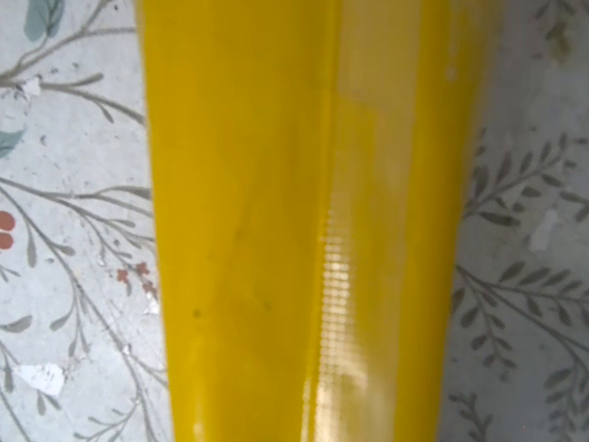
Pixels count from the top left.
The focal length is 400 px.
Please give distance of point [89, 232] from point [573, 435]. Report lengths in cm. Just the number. 14
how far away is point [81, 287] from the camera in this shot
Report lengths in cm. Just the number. 12
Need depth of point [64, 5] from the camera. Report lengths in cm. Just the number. 12
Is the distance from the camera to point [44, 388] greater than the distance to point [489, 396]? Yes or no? yes
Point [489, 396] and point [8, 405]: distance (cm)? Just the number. 14
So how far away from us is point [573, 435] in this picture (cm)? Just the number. 10
